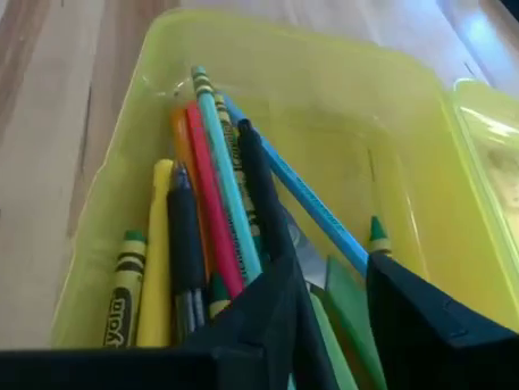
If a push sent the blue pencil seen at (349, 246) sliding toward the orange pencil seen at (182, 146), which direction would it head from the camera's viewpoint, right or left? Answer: Left
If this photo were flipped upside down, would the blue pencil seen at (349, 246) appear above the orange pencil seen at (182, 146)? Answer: Yes
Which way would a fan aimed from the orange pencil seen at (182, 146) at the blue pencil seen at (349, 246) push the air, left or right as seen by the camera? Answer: Right
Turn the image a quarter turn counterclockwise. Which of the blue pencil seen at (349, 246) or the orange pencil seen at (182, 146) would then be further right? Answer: The blue pencil
